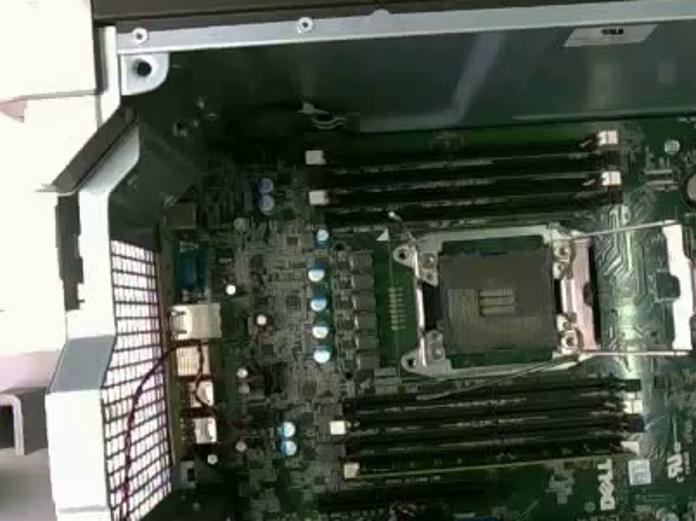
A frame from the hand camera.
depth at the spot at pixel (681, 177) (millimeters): 354
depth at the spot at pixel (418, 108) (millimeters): 322
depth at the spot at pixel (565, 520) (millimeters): 342
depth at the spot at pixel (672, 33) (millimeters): 241
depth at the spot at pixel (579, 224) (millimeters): 351
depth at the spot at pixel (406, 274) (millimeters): 354
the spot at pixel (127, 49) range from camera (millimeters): 214
